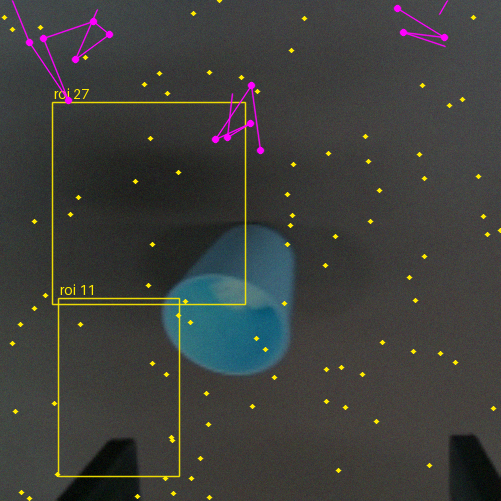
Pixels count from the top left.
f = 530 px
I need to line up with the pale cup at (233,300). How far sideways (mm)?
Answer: 54 to the left
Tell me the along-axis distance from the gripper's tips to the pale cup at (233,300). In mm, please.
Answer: 203
